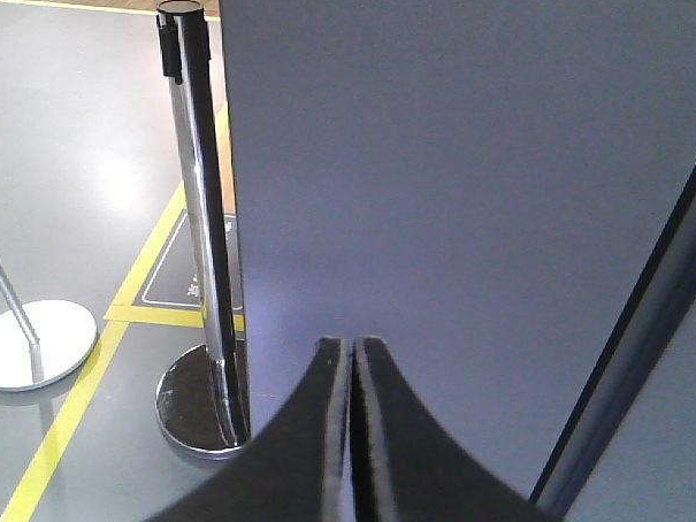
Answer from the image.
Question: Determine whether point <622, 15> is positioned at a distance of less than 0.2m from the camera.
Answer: nope

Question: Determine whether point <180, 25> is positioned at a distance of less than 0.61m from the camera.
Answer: nope

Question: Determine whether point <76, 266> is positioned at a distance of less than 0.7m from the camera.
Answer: nope

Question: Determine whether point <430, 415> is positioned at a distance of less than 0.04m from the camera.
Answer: nope

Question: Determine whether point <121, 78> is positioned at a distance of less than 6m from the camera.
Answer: yep

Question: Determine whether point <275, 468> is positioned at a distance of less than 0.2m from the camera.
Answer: yep

